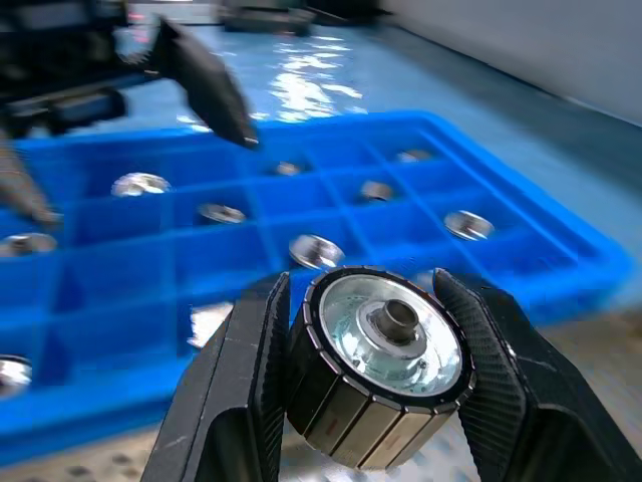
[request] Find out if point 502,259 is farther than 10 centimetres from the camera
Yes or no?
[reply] Yes.
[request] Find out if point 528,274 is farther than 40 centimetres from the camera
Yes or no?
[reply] No.
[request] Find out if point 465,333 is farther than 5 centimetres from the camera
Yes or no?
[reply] Yes.
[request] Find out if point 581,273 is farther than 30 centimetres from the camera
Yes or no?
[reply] No.
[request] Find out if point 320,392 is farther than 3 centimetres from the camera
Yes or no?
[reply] Yes.
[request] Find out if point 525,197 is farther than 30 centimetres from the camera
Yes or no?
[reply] No.
